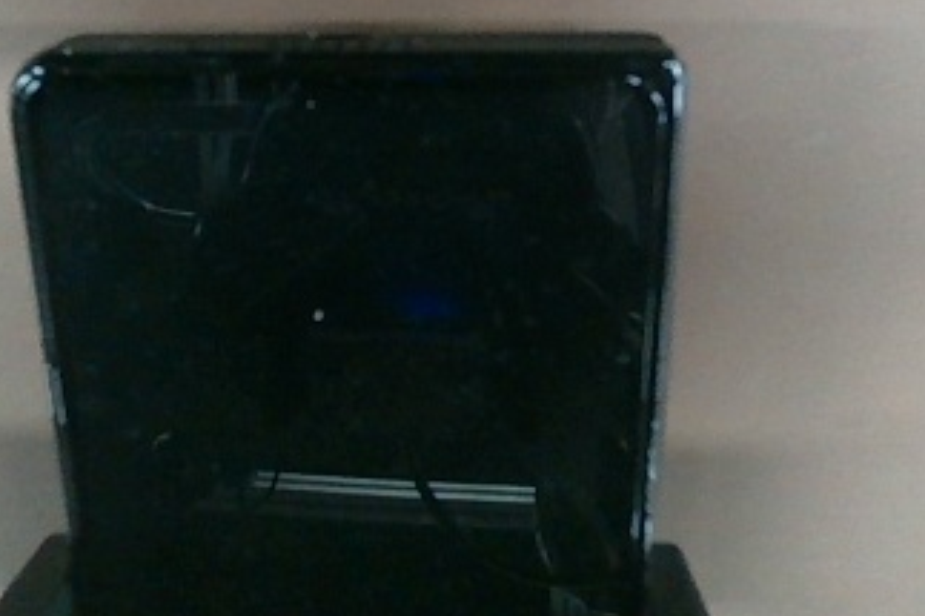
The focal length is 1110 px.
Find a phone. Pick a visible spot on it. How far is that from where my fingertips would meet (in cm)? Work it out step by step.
Where the fingertips would meet: at (372, 585), depth ≈ 16.4 cm
Phone: at (353, 270), depth ≈ 11.9 cm
Forward = object depth − fingertip depth = 11.9 − 16.4 = -4.5 cm
Right of the fingertips ≈ 0.1 cm
Down from the fingertips ≈ -5.0 cm
Straight-line distance = √(forward² + right² + down²) = √((-4.5)² + 0.1² + (-5.0)²) = 6.7 cm
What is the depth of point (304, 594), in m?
0.131
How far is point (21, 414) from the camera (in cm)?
15.8
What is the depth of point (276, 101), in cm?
11.4
